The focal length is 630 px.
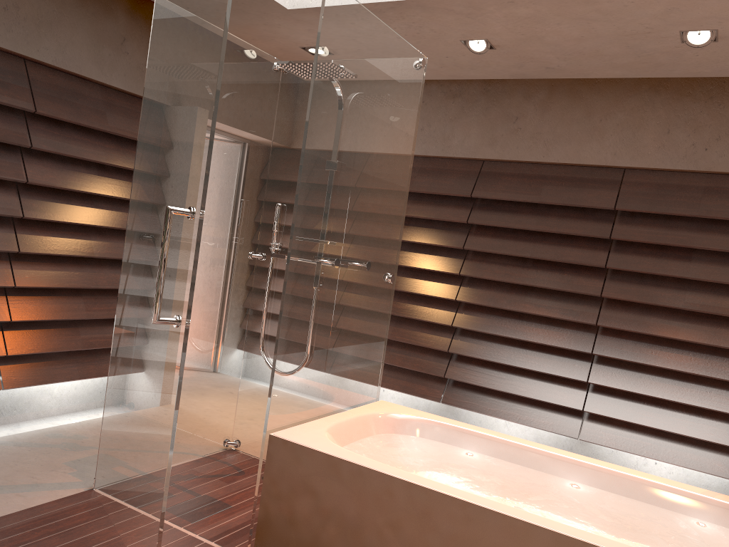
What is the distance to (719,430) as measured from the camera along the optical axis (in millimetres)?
3764

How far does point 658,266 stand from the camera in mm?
3946

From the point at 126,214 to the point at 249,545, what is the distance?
95.3 inches

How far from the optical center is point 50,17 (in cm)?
346

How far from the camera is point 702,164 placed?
12.8ft

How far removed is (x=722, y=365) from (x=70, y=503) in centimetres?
358

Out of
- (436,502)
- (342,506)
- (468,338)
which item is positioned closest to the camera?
(436,502)

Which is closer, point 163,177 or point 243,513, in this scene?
point 163,177

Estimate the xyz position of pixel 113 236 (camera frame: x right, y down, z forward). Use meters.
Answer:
(-1.59, -0.23, 4.00)

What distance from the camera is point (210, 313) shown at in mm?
3301

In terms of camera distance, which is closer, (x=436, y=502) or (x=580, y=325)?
(x=436, y=502)

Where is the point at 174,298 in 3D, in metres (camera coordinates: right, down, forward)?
(-0.66, 0.08, 2.18)

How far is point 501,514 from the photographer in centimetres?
193

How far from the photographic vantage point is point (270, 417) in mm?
2389

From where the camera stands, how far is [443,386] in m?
4.66

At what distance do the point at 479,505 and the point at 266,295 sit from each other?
1854 mm

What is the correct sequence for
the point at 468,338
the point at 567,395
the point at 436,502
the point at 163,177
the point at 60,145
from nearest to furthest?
the point at 436,502 → the point at 163,177 → the point at 60,145 → the point at 567,395 → the point at 468,338

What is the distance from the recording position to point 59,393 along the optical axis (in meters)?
3.95

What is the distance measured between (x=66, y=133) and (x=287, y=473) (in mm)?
2469

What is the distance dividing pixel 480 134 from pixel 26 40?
2.93 meters

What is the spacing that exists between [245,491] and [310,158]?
1663 millimetres

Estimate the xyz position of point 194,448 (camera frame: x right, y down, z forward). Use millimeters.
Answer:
(-900, 926, 3345)
